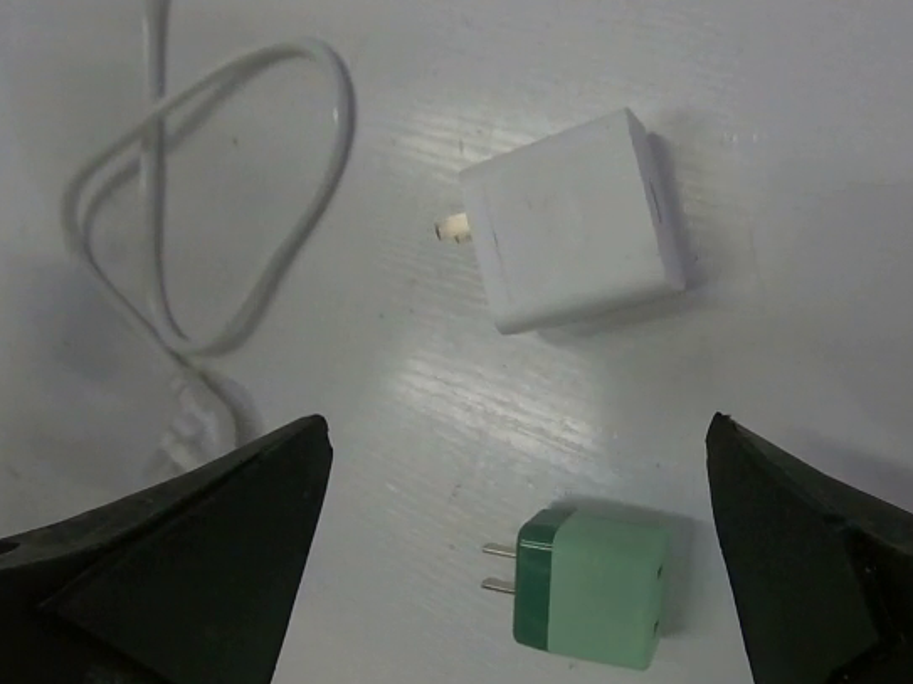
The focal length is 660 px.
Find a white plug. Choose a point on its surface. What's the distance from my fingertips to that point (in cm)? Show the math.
Where the fingertips would meet: pixel (514, 433), depth: about 14.9 cm
White plug: pixel (567, 212), depth: about 19.2 cm
Ahead = object depth - fingertip depth = 19.2 - 14.9 = 4.3 cm
Right of the fingertips: about 1.4 cm
Down from the fingertips: about -5.9 cm
Straight-line distance = sqrt(ahead^2 + right^2 + down^2) = sqrt(4.3^2 + 1.4^2 + (-5.9)^2) = 7.4 cm
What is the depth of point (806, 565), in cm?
9.3
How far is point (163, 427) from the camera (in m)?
0.30
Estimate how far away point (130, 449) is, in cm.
31.1
